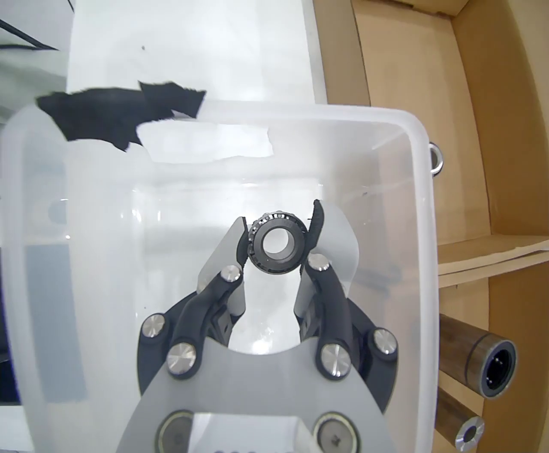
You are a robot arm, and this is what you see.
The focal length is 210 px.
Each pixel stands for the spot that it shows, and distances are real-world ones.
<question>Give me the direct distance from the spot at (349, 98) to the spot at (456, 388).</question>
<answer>339 millimeters.</answer>
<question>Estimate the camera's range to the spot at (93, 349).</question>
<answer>160 millimeters.</answer>
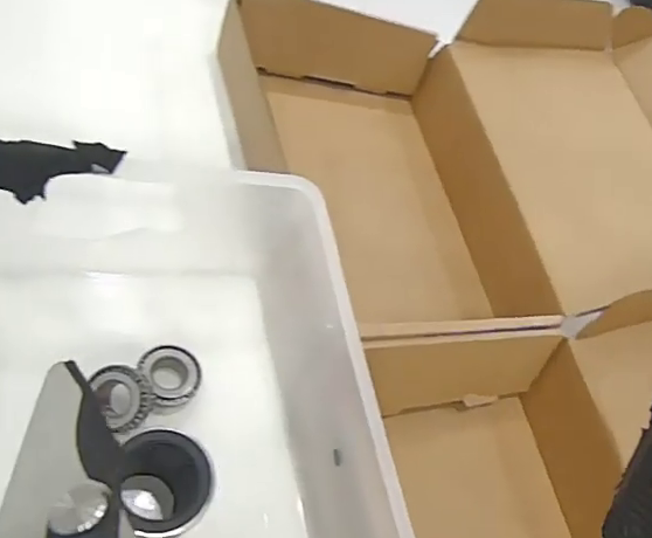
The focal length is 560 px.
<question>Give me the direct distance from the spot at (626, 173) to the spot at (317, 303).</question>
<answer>371 millimeters.</answer>
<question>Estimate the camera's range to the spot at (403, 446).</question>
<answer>387 millimeters.</answer>
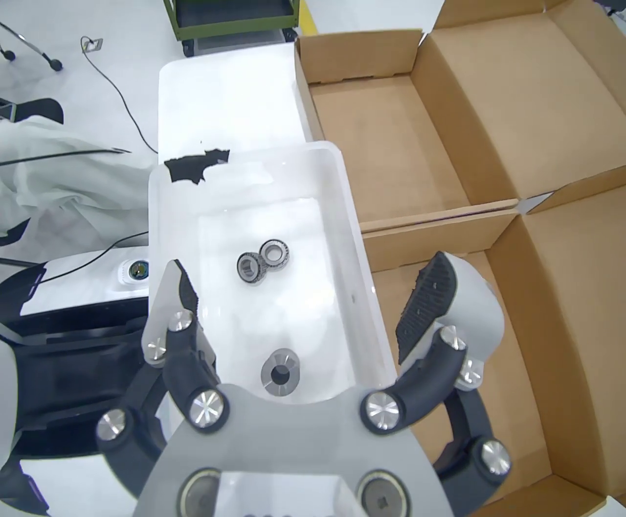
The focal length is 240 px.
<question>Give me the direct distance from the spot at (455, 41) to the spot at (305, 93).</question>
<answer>250 millimeters.</answer>
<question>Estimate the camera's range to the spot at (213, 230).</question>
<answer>316 millimeters.</answer>
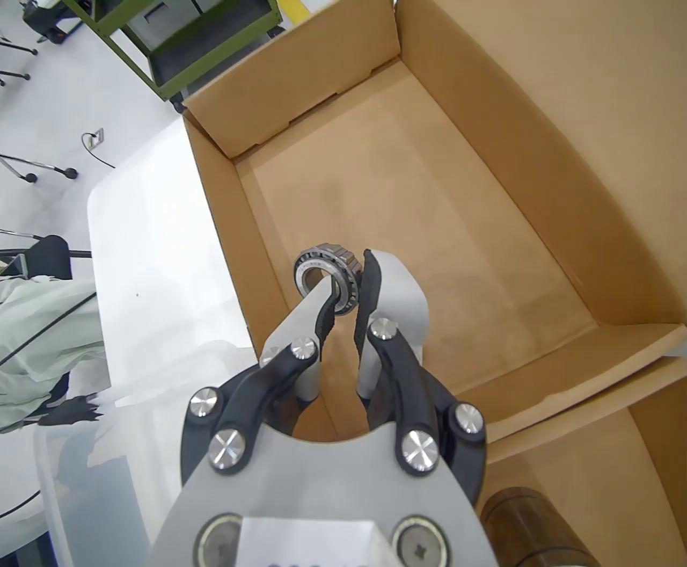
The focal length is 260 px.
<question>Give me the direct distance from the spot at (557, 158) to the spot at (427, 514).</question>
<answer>182 millimeters.</answer>
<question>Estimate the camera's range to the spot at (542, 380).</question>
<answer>134 millimeters.</answer>
